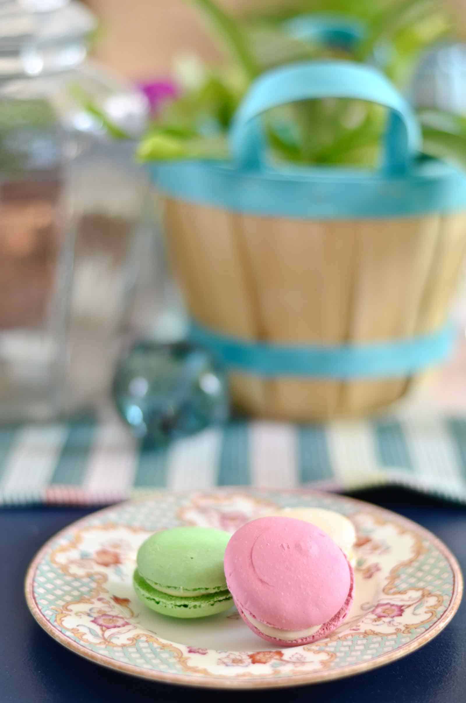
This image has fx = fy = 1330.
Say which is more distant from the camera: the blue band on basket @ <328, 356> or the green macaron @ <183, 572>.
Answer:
The blue band on basket
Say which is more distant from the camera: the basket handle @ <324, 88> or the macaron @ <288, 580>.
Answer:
The basket handle
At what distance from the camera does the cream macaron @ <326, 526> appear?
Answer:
505 millimeters
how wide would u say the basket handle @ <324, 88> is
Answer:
82 millimeters
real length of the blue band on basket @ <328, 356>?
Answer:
136 millimeters
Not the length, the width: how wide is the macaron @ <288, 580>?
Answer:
48 millimeters
